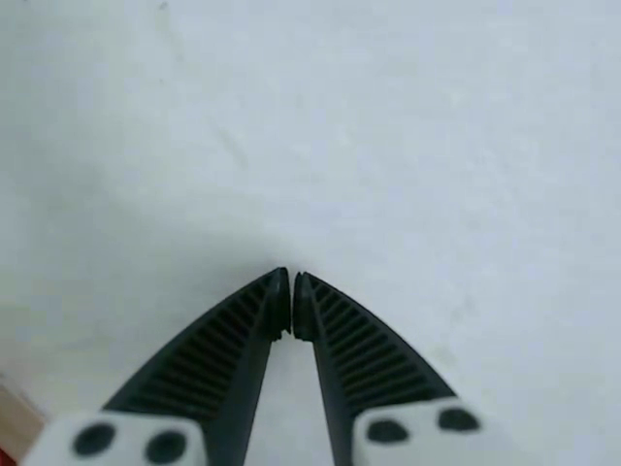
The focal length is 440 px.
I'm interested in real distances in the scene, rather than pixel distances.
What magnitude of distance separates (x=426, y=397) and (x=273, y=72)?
0.082 metres

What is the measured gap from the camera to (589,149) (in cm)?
11.5

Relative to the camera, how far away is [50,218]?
0.412ft

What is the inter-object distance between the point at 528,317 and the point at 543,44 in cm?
7.6

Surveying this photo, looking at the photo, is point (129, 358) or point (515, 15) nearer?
point (515, 15)

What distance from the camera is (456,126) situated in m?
0.114

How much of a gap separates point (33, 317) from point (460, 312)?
0.131 metres

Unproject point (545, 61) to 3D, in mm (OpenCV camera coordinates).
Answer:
(59, -40, 108)

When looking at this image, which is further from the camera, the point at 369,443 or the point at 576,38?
the point at 576,38

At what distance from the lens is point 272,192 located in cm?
12.1

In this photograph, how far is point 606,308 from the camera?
0.427 ft

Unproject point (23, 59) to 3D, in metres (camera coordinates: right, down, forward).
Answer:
(-0.071, -0.042, 0.111)

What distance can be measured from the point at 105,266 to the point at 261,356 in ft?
0.186

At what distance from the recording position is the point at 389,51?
0.108 m

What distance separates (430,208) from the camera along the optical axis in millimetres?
122

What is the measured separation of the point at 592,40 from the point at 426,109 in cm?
4.2

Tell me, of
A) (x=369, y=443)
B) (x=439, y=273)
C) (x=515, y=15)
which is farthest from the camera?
(x=439, y=273)

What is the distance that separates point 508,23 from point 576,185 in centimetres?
4.6

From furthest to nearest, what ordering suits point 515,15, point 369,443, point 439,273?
point 439,273 → point 515,15 → point 369,443

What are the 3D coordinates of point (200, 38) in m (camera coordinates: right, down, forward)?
(-0.026, -0.046, 0.108)

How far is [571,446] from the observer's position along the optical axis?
146mm

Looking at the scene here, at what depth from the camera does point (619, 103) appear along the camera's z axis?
11.1 cm
